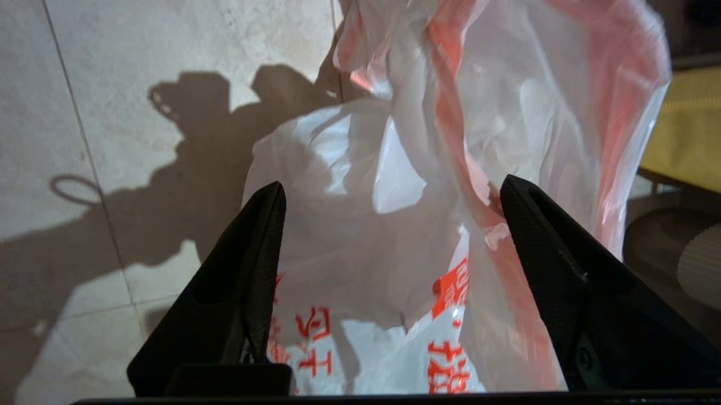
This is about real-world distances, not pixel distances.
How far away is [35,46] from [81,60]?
4.0 cm

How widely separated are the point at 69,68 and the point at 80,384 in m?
0.41

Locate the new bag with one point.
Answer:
(394, 185)

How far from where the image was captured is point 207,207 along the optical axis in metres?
0.50

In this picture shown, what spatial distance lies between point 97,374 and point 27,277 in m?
0.16

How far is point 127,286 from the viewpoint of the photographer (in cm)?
48.5

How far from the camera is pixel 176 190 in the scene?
0.48 meters

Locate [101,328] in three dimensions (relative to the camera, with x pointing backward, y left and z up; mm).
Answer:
(-485, 345, -162)

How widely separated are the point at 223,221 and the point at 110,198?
5.41 inches

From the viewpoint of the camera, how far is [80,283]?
0.47 m

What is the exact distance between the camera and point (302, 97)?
0.50m

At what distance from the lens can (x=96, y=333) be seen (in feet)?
1.59

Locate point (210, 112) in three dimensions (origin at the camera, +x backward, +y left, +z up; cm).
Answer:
(-47.0, 19.3, 12.1)

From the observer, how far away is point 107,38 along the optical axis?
1.339 ft

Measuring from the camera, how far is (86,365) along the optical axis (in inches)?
19.33
